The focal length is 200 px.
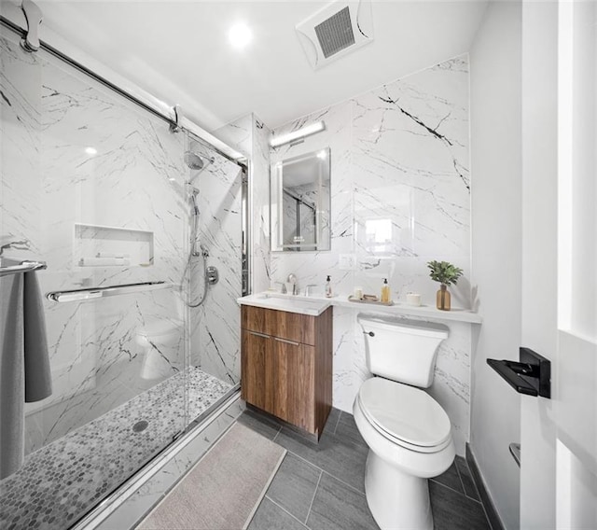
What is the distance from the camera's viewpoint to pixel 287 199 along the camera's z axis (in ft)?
5.79

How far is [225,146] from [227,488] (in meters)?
2.14

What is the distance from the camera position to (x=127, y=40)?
1135 mm

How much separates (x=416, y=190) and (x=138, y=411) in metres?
2.31

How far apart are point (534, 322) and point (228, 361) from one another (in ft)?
6.08

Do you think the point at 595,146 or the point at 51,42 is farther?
the point at 51,42

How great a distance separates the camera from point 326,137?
161 centimetres

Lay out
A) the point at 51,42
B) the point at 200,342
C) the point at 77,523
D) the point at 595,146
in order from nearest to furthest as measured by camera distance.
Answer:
the point at 595,146 < the point at 77,523 < the point at 51,42 < the point at 200,342

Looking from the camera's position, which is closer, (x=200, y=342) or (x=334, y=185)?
(x=334, y=185)

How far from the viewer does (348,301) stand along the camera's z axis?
4.35 ft

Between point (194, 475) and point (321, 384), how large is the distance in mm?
828

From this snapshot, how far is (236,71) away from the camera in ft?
4.35

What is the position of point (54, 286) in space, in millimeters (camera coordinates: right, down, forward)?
(-1398, 126, 1167)

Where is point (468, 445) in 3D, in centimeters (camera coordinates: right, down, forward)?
(98, 104, 117)

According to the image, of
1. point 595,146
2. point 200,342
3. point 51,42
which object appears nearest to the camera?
point 595,146

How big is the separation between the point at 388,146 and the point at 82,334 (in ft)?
7.66

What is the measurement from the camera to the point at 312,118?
5.45 ft

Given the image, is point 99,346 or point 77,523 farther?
point 99,346

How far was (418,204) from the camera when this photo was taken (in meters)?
1.30

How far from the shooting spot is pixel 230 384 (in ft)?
5.49

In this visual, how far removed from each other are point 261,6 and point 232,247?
140 centimetres

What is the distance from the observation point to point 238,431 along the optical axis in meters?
1.37

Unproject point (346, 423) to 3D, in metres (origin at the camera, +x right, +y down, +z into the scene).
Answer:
(0.34, 1.11, 1.43)
